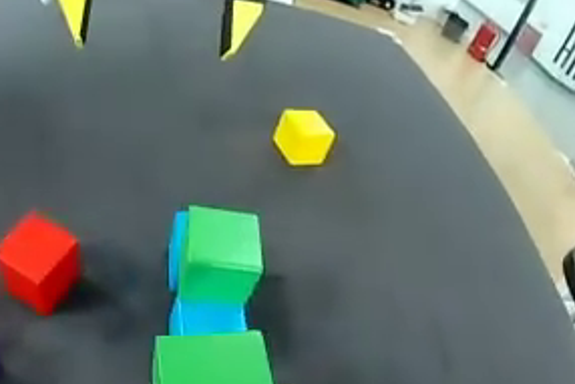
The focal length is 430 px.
### For a time-of-flight sensor at the lens, would the yellow cube located at (304,135) or the red cube located at (41,256) return its echo later? Answer the yellow cube located at (304,135) or the red cube located at (41,256).
the yellow cube

### In a left-right flipped copy of this picture, which side would the yellow cube located at (304,135) be on relative to the green cube located at (214,380), right or left?
left

### If the red cube located at (41,256) should be pushed toward the green cube located at (214,380), do the fingers go on its right or left side in the camera image?
left

### An arrow in the image starts at the red cube located at (41,256) and ends at the yellow cube located at (304,135). Ignoring vertical movement, which way does it point, left or right?
right

### Suppose a person claims the yellow cube located at (304,135) is farther from the lens than the green cube located at (214,380). Is that person wrong or right?
right

### Which would a tape measure from the camera show a smaller reading for, the red cube located at (41,256) or the green cube located at (214,380)?
the green cube

